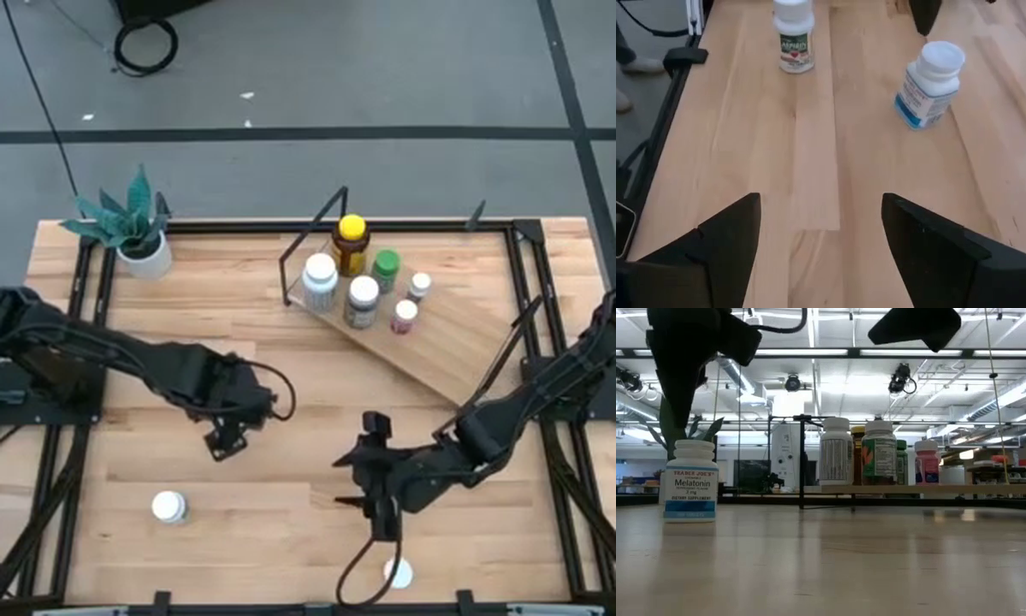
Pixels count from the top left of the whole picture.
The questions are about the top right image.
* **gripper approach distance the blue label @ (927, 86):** 6.9 inches
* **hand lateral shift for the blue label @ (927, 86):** 4.4 inches right
